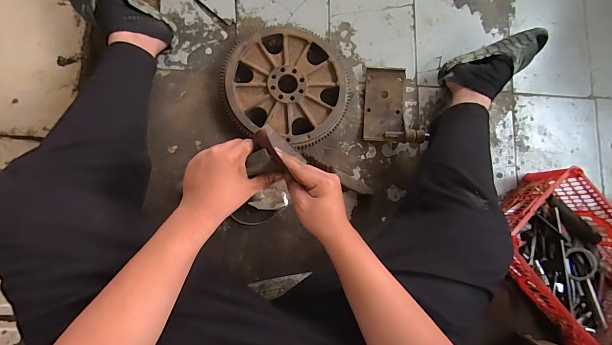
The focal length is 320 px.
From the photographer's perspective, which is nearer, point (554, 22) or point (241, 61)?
point (241, 61)

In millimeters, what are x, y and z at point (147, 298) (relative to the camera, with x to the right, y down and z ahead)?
(-189, 150, 386)

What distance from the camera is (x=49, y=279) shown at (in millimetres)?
443

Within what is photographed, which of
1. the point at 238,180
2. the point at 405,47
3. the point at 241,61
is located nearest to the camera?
the point at 238,180

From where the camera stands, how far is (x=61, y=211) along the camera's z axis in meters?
0.46

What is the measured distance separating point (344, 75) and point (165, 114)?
1.470 ft

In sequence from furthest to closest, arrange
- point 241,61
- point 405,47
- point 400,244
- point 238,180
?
point 405,47 → point 241,61 → point 400,244 → point 238,180

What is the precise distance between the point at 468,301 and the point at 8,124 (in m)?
1.03

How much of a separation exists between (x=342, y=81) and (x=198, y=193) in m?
0.52

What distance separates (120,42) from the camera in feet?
2.18

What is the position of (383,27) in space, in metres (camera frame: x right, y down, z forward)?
(0.212, -0.398, 0.888)

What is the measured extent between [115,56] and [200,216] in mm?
433

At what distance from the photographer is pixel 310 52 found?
81.8 cm

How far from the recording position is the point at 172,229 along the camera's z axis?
16.71 inches

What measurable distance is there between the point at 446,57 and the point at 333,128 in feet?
1.28

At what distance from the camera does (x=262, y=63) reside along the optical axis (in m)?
0.79

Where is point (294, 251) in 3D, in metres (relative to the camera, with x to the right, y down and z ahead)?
(-0.029, 0.197, 0.810)

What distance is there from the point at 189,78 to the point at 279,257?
1.629 feet

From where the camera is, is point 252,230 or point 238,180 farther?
point 252,230

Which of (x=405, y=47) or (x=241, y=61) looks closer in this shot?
(x=241, y=61)

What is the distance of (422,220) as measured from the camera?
2.117ft

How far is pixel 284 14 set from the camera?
85.1cm

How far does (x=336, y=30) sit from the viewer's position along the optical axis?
86.4 cm
